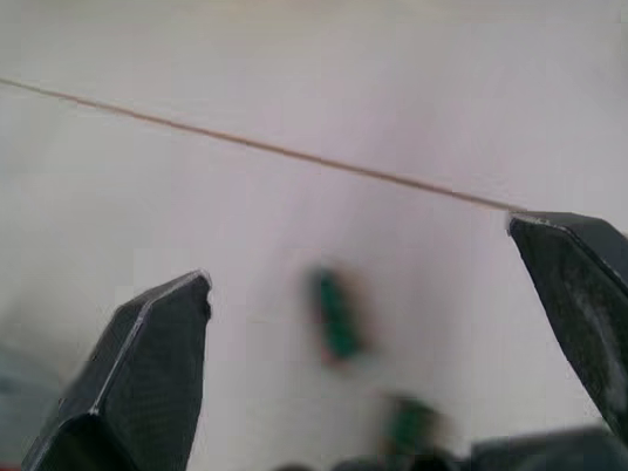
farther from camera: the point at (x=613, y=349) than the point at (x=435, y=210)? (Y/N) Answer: N
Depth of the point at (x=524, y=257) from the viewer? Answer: 9.8 cm
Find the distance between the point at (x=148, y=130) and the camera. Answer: 27.9 cm
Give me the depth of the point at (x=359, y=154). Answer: 25.2 cm
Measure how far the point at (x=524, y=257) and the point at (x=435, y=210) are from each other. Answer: 13.0 cm
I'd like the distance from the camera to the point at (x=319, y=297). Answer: 20.5 cm
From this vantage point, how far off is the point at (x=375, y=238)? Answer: 22.0 cm
